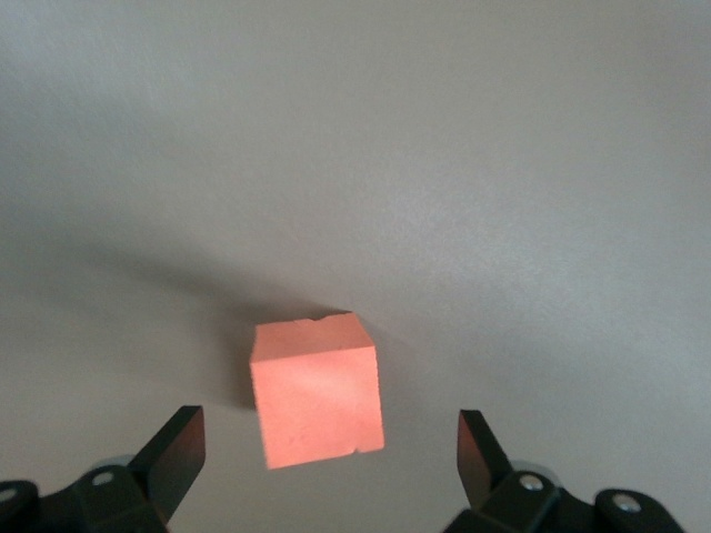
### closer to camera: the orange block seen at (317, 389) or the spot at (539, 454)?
The orange block seen at (317, 389).

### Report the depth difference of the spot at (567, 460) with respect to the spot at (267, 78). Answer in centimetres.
7.7 cm.

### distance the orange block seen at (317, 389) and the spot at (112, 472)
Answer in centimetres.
11.3 cm.

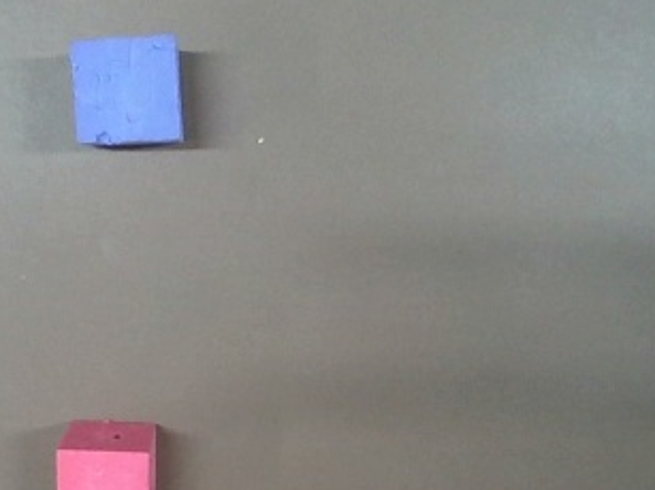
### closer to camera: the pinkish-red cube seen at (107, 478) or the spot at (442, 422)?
The pinkish-red cube seen at (107, 478).

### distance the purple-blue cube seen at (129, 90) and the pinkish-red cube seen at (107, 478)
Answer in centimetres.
24.0 cm.

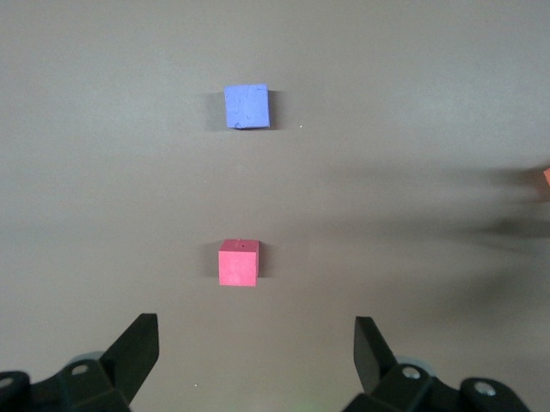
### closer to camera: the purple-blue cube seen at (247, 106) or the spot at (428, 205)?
The purple-blue cube seen at (247, 106).

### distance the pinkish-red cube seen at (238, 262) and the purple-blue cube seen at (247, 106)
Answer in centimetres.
23.9 cm.

